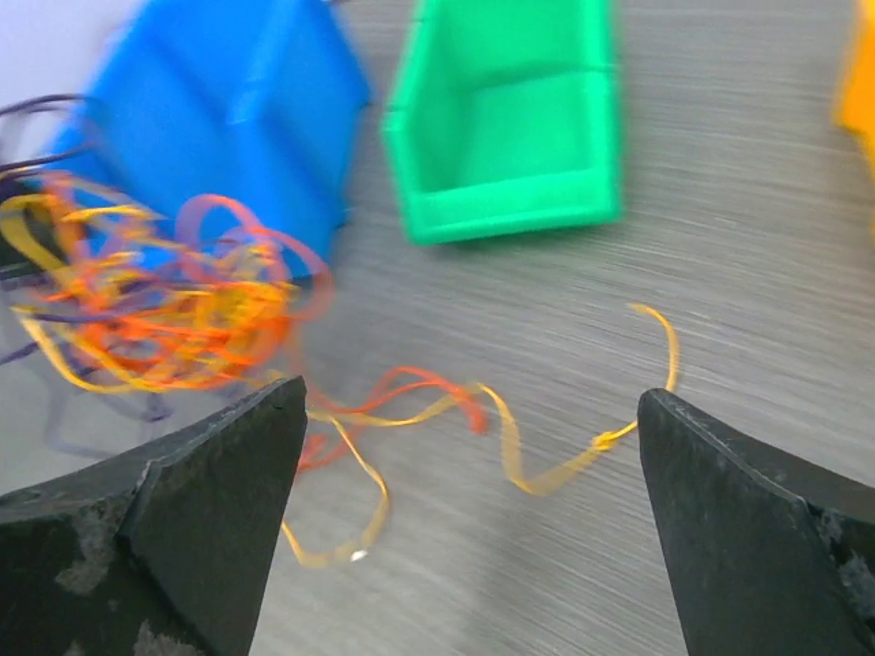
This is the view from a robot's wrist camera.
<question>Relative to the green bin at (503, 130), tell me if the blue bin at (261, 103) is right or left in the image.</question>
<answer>left</answer>
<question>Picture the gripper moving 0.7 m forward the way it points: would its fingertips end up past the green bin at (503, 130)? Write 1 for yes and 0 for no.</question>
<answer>1</answer>
